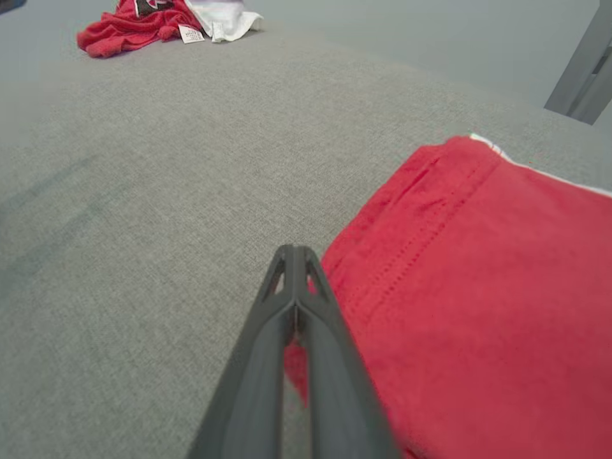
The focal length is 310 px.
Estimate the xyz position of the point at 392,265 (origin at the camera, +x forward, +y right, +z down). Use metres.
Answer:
(0.108, 0.029, 0.012)

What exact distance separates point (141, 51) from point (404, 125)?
0.332m

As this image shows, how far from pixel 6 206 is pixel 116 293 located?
0.420 ft

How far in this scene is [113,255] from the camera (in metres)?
0.166

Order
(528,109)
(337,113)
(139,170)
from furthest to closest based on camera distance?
1. (528,109)
2. (337,113)
3. (139,170)

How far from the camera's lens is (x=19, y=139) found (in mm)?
243

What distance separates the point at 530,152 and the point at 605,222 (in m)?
0.114

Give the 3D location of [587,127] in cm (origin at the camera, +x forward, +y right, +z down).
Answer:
(25.8, 22.6, -8.2)

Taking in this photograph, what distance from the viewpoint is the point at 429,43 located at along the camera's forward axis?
58.0 centimetres

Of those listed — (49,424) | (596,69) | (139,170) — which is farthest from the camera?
(596,69)

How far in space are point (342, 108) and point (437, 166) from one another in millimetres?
147

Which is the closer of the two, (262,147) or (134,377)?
(134,377)

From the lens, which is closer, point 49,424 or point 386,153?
point 49,424

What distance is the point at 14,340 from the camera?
14.2 centimetres

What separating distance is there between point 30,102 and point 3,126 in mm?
40

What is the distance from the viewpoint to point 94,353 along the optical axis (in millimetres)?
135

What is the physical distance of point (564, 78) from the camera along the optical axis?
0.488 meters

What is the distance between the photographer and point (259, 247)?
0.165 meters

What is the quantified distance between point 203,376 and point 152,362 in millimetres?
25

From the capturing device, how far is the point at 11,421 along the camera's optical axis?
0.121m

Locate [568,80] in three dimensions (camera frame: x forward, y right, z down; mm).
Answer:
(486, 399, -226)

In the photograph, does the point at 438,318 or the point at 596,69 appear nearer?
the point at 438,318

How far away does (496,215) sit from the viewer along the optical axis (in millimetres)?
119
